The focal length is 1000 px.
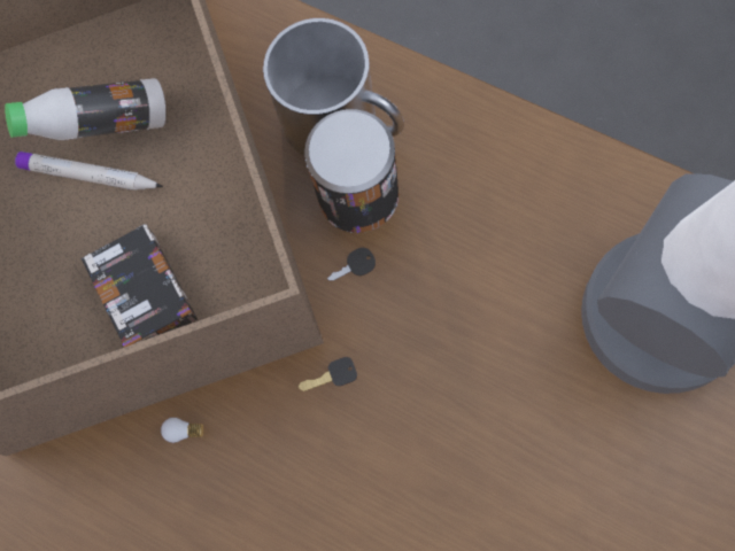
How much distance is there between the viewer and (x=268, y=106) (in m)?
0.950

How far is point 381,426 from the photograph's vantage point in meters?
0.858

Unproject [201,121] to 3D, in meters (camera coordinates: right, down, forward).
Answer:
(-0.159, -0.148, 0.947)

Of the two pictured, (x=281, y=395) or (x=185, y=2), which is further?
(x=185, y=2)

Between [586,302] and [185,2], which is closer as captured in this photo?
[586,302]

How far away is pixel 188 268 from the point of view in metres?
0.906

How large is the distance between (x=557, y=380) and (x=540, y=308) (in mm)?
65

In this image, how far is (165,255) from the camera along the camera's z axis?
911mm

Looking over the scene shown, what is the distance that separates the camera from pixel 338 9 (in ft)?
5.469

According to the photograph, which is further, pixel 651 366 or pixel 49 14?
pixel 49 14

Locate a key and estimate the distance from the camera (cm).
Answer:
(356, 264), 89.7 cm

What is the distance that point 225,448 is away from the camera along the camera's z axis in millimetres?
861

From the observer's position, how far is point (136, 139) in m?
0.946

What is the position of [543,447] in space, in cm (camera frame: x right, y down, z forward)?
(14.8, 14.4, 84.5)

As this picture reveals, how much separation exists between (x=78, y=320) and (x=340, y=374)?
246 mm

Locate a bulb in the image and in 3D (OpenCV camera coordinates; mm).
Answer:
[180, 429], at (-160, 133, 849)

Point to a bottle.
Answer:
[90, 110]

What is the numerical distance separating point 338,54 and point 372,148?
14.1cm

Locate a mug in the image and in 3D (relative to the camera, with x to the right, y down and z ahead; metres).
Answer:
(320, 78), at (-0.045, -0.188, 0.950)

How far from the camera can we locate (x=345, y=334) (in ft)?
2.896

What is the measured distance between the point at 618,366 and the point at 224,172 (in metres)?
0.395
